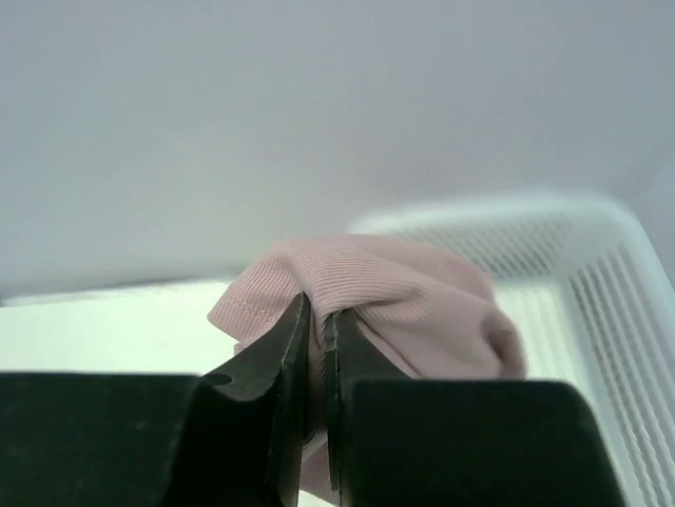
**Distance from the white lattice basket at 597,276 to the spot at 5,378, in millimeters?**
About 459 millimeters.

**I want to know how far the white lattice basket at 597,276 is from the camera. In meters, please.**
About 0.397 meters.

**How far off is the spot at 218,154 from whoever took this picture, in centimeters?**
About 31.4 centimeters.

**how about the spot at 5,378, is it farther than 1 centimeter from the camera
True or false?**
True.

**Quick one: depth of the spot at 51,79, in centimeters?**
About 24.6 centimeters.

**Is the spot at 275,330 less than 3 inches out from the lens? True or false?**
False.

